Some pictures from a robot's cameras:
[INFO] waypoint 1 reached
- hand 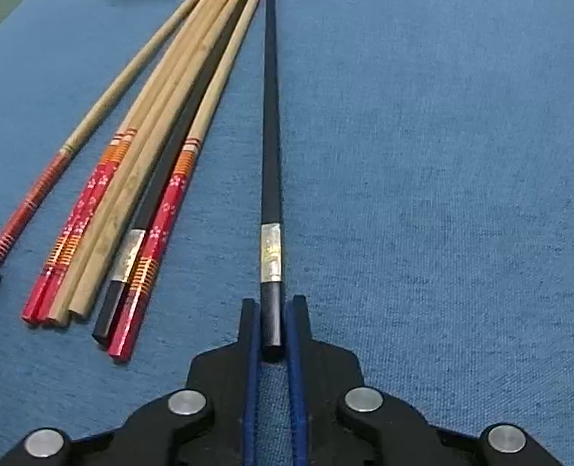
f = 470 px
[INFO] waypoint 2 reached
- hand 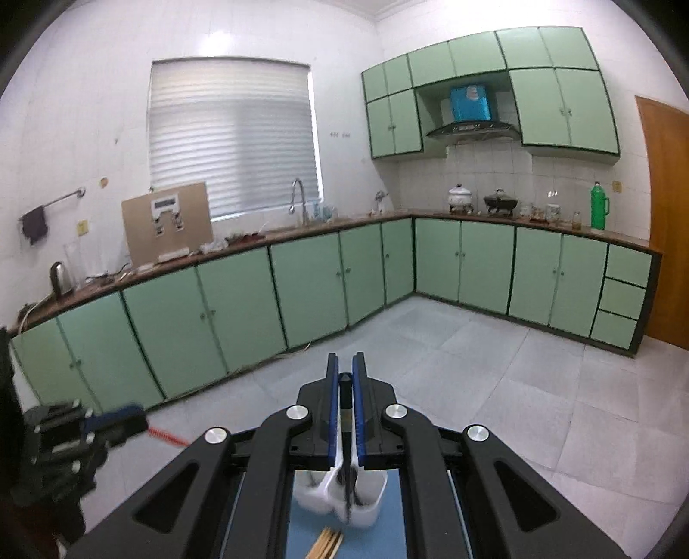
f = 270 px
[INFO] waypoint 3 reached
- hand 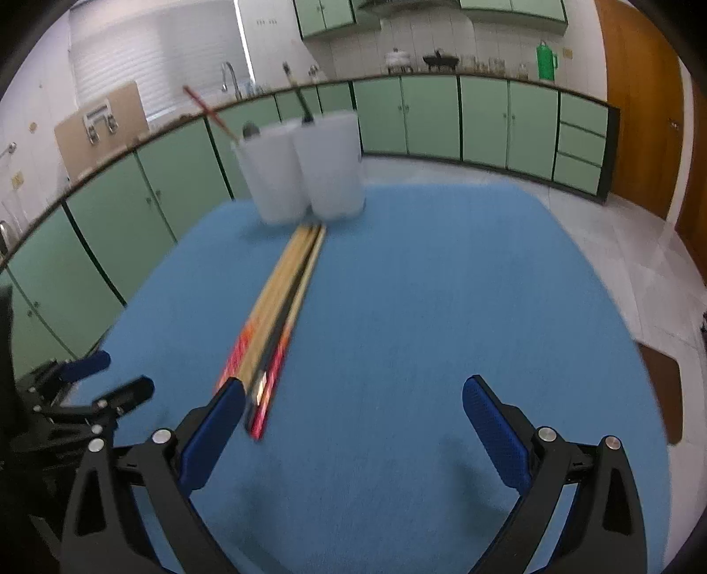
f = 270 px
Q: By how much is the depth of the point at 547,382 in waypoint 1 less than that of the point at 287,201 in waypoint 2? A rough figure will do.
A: 1.95 metres.
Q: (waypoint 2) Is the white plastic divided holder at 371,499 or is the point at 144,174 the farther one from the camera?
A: The point at 144,174.
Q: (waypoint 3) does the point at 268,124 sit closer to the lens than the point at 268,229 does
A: No.
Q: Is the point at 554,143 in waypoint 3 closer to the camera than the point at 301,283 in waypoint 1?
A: No.
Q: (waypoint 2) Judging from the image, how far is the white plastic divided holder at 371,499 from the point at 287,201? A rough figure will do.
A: 2.11 metres.
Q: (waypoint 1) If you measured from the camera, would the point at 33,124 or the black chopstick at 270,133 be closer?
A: The black chopstick at 270,133.
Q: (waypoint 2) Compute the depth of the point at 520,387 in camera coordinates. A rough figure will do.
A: 1.14 metres.
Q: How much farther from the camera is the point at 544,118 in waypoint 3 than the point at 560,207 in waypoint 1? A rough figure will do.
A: 1.04 metres.
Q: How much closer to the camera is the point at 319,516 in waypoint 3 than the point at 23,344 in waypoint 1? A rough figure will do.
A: 0.03 metres.
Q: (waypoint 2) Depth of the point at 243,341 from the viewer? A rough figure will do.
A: 1.48 metres.
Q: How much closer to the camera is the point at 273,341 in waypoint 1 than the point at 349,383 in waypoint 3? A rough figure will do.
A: 0.05 metres.
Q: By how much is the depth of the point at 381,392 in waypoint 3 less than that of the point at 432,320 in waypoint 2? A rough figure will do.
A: 1.85 metres.
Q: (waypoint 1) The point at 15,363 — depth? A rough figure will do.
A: 0.13 metres.
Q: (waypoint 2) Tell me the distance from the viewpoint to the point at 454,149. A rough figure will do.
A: 2.20 metres.
